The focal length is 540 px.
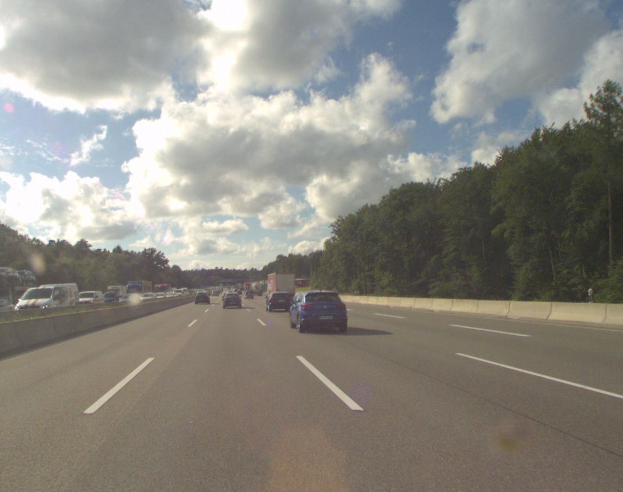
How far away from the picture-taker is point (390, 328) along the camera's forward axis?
2176 cm

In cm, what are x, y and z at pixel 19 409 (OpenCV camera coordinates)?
(-399, 219, 670)

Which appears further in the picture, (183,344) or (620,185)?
(620,185)

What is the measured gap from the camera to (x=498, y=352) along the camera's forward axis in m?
13.5

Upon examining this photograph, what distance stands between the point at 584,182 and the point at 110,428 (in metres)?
72.9

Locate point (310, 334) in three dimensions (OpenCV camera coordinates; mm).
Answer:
(-234, 3084, 19037)

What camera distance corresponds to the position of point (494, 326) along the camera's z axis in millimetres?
22317

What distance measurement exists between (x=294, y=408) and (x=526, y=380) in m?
4.43

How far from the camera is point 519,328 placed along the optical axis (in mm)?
21102

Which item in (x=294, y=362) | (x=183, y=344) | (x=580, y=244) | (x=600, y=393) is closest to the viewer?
(x=600, y=393)

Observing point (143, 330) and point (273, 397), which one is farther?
point (143, 330)

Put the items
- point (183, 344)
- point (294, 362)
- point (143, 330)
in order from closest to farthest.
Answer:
point (294, 362) → point (183, 344) → point (143, 330)

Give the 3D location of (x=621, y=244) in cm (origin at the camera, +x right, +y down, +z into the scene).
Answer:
(3405, 25, 6889)

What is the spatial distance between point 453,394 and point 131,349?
9.19 metres

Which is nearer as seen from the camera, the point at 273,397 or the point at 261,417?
the point at 261,417

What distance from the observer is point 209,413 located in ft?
21.5

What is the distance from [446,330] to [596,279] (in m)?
52.8

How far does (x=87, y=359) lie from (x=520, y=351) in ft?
34.0

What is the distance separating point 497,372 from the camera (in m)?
10.3

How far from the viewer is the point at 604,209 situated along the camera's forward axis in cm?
6853

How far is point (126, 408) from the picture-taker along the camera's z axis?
674cm

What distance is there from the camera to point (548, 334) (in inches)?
719

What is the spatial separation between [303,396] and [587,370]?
18.8 ft
